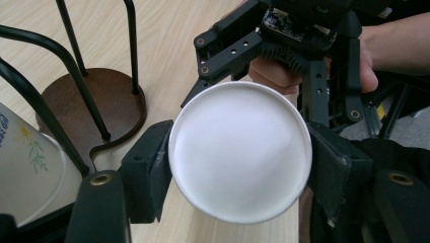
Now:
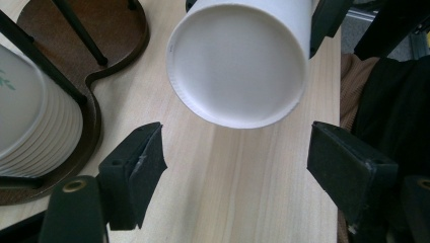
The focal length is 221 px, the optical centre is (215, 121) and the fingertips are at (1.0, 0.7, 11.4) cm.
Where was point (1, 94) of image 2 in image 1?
[38, 176]
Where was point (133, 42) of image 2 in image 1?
[133, 120]
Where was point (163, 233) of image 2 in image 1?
out of view
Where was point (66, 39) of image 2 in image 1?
[77, 116]
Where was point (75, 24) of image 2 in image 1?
[90, 104]
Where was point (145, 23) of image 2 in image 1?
[144, 105]
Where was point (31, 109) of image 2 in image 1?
[53, 185]
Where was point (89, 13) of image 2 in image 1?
[100, 95]
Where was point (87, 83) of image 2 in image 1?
[90, 154]
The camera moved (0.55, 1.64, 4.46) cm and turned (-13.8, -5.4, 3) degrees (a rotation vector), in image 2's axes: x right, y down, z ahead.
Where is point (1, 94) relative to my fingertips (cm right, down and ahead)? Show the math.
In image 1: (38, 176)
Lens distortion: small
Corrected for the turn = (38, 176) rotated by (13.8, 5.4, -3) degrees = (76, 128)
Shift in x = 76 - 1 = 75 px
Pixels from centre = 76 - 215 = -139 px
Depth = (focal length × move right - pixels from centre × move ahead) / shift = (221 × 0.55 - (-139) × 4.46) / 75 = (121.55 - (-619.94)) / 75 = 741.49 / 75 = 9.9 cm
Right of the camera = (x - centre x) × depth / focal length = (1 - 215) × 9.9 / 221 = -9.6 cm
Down from the camera = (y - centre y) × depth / focal length = (94 - 121) × 9.9 / 221 = -1.2 cm
From the fingertips = (right, down, depth) - fingertips = (-9.6, -1.2, 9.9) - (1.0, 0.7, 11.4) = (-10.6, -1.9, -1.5) cm
Would closing now pinch that exact spot? no
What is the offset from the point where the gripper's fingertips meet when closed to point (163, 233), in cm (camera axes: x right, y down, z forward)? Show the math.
In image 1: out of view, so can't triangulate
Estimated depth ≈ 15.5 cm
Right of the camera = (x - centre x) × depth / focal length = (163 - 215) × 15.5 / 221 = -3.6 cm
Down from the camera = (y - centre y) × depth / focal length = (233 - 121) × 15.5 / 221 = 7.9 cm
From the fingertips = (right, down, depth) - fingertips = (-3.6, 7.9, 15.5) - (1.0, 0.7, 11.4) = (-4.6, 7.2, 4.1) cm
Would closing now pinch that exact spot? no
